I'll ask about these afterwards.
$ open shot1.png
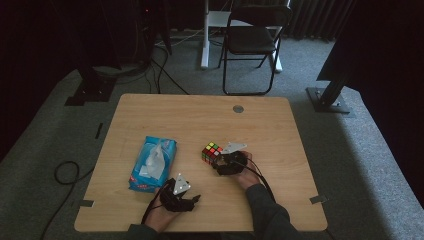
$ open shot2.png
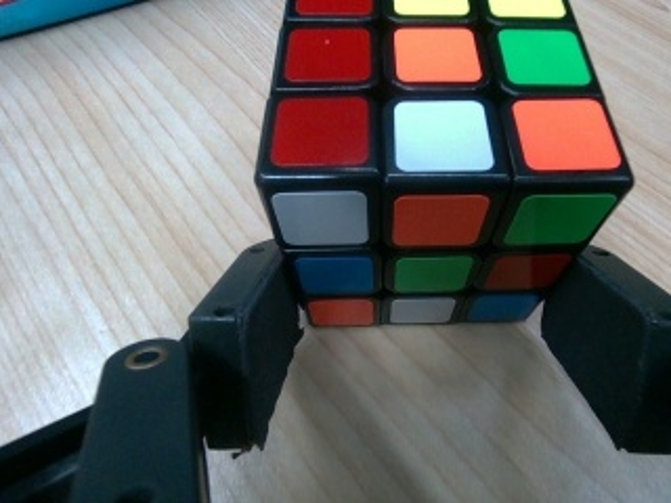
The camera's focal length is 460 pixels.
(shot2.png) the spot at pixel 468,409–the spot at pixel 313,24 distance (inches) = 3
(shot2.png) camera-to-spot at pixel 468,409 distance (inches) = 4
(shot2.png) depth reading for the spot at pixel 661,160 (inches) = 5
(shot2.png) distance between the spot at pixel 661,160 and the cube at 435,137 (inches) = 4
